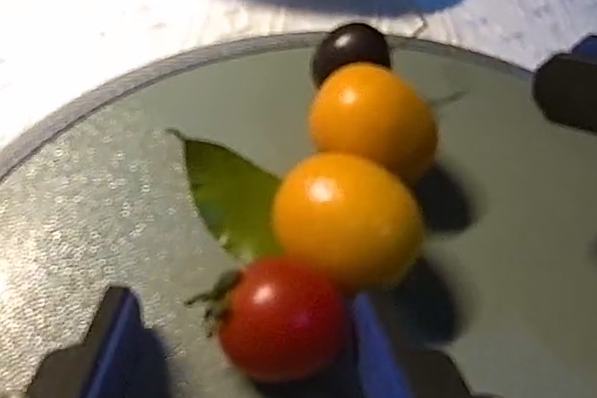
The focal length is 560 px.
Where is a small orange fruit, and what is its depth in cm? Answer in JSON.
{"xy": [367, 111], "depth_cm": 14.2}
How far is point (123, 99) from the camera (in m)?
0.176
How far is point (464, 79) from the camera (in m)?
0.203
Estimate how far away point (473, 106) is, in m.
0.193
